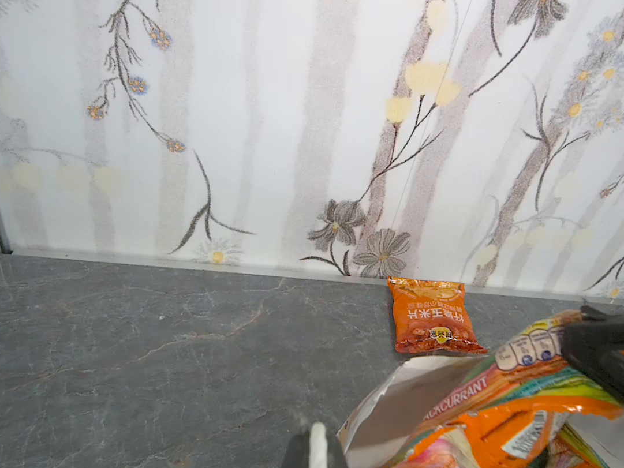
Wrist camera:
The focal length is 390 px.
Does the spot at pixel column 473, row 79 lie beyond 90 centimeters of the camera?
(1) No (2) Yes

(1) No

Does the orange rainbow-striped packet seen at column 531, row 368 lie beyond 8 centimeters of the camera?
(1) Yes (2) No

(1) Yes

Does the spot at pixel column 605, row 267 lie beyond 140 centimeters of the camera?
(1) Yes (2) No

(2) No

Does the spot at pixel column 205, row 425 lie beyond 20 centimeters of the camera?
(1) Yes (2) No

(1) Yes

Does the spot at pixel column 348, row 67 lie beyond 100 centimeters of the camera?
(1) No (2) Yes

(1) No

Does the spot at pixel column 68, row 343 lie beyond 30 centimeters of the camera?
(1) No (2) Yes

(2) Yes

